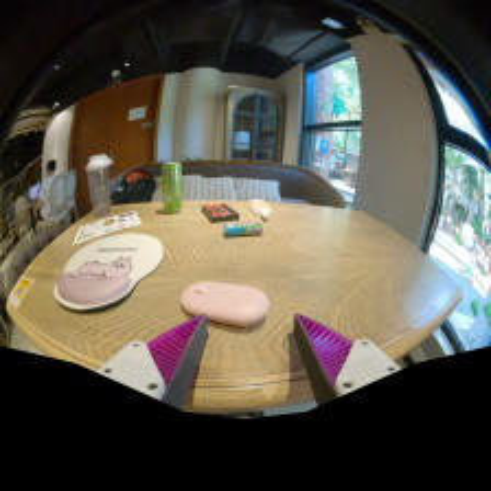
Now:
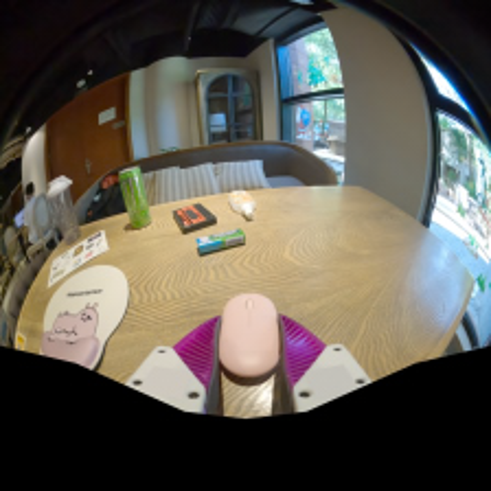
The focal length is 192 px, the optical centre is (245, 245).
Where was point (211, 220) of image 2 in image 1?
[235, 215]
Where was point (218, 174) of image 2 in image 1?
[237, 187]
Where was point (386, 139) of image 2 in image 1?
[394, 171]
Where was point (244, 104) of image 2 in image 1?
[268, 125]
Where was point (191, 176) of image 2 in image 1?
[213, 186]
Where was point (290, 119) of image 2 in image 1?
[310, 146]
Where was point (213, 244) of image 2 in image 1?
[238, 229]
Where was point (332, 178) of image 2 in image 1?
[340, 204]
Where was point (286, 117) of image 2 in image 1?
[306, 143]
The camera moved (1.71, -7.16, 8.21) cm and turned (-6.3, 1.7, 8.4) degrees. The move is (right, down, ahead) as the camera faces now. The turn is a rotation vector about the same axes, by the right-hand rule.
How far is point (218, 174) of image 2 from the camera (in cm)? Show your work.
Same point in image 1: (237, 187)
Lens distortion: small
With the camera's turn undone = (237, 187) rotated by (6.3, -1.7, -8.4) degrees = (221, 165)
Parallax in y = 165 - 174 = -9 px, too small to triangulate
Depth: about 122.4 cm
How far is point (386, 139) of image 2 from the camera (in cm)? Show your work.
Same point in image 1: (394, 171)
Lens distortion: too large to triangulate
Depth: about 72.3 cm
